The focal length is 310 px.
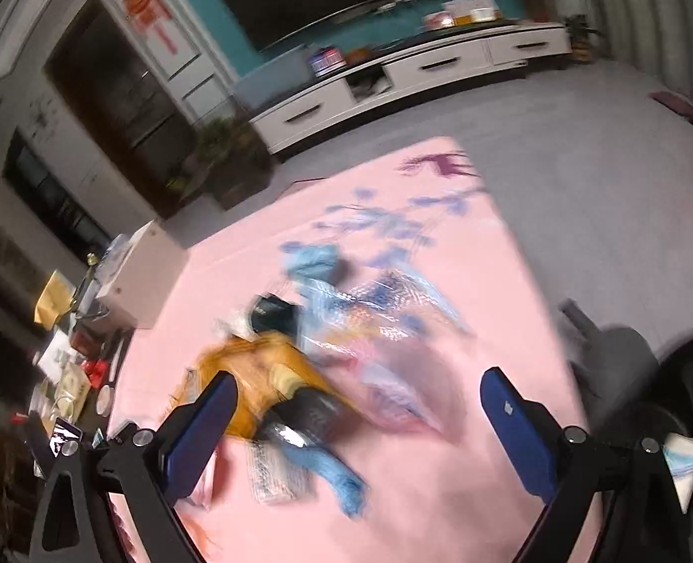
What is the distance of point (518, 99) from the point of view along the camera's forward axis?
1185 millimetres

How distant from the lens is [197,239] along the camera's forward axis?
1795 millimetres

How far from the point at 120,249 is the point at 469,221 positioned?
578 millimetres

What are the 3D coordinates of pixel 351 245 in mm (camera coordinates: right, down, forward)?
(6, -44, 371)

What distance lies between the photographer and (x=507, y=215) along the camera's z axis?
80.9cm

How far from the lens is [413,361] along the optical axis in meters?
0.194

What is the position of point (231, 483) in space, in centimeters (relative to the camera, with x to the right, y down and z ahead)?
(-11.8, 19.9, 24.2)

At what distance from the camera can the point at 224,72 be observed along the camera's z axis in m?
1.572

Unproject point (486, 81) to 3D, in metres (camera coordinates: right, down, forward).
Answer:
(0.807, -1.188, 1.393)

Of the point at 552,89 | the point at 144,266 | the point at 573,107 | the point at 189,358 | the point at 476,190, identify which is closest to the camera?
the point at 476,190

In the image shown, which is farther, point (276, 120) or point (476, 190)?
point (276, 120)

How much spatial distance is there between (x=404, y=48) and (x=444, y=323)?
166.2 cm

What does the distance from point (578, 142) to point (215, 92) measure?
2115 millimetres

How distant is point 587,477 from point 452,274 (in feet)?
0.803

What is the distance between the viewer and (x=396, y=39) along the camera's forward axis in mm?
1422

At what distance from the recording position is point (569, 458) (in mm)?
53

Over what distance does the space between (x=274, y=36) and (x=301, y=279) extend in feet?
6.149

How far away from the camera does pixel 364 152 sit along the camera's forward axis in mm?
1430

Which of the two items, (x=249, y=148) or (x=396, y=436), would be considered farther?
(x=249, y=148)

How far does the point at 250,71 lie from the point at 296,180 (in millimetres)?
905

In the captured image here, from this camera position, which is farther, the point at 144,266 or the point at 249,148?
the point at 249,148

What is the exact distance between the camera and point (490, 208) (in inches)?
12.02

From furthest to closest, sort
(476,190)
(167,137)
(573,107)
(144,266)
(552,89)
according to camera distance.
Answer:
(167,137)
(552,89)
(573,107)
(144,266)
(476,190)
